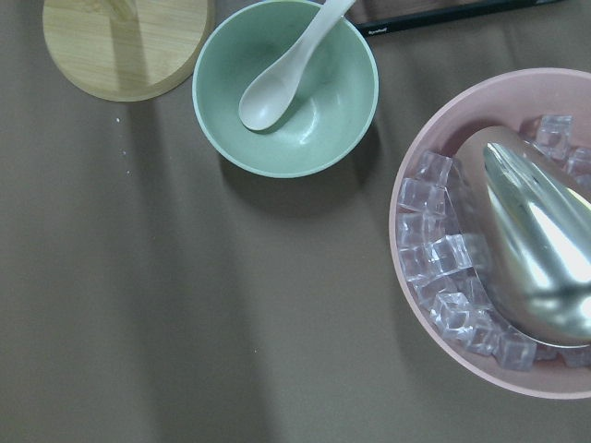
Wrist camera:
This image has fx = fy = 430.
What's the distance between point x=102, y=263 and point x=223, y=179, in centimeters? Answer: Just about 12.2 cm.
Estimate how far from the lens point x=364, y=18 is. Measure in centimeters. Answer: It's 36.9 cm away.
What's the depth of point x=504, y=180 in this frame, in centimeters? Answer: Somewhere near 28.5 cm.
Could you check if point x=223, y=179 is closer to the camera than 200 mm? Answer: No.
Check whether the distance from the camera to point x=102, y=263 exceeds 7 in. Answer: Yes.
